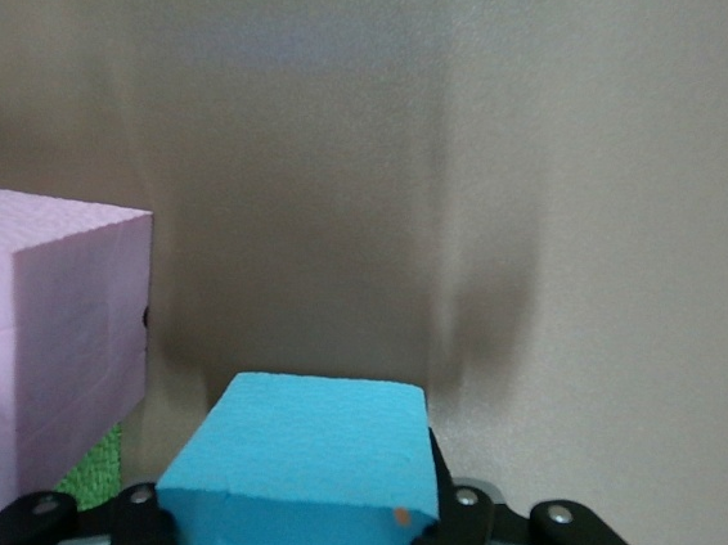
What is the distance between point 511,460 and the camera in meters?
0.159

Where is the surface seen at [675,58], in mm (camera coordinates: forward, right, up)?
(131, 82, 56)

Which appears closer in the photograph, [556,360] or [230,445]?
[230,445]

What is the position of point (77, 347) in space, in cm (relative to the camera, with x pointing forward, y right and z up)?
(11.9, -6.9, -1.8)

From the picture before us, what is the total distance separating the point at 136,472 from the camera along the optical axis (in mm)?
167

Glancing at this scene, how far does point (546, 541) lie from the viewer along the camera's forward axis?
0.104m

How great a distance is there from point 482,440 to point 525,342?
0.114 ft

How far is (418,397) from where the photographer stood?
0.472ft

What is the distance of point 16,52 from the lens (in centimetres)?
13.9

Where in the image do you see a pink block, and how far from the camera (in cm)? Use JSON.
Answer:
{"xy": [35, 351], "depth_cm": 10.3}

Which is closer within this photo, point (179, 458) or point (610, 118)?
point (179, 458)

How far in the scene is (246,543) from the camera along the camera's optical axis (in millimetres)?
97

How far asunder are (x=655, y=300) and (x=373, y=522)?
105 mm

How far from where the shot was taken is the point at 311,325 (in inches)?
6.00

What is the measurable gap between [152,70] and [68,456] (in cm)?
10.5

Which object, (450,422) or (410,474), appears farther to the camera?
(450,422)

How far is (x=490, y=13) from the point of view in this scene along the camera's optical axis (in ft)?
0.431

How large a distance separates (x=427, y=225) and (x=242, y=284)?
5.8 centimetres
